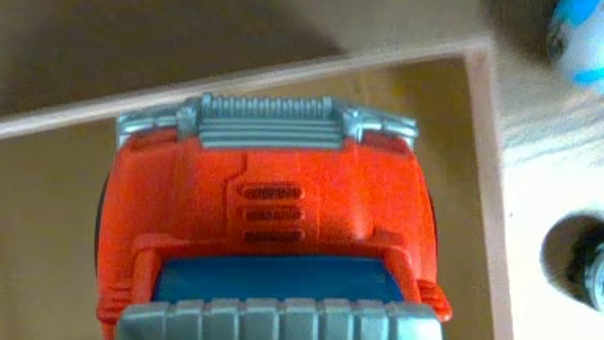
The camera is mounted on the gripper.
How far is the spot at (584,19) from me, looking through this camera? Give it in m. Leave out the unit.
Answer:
0.246
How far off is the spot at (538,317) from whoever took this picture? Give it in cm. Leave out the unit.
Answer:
30.6
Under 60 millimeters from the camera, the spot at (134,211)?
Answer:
No
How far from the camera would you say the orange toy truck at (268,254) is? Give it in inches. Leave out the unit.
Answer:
3.3
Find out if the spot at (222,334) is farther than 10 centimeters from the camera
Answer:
No
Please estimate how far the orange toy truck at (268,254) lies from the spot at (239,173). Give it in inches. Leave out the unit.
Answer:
0.6
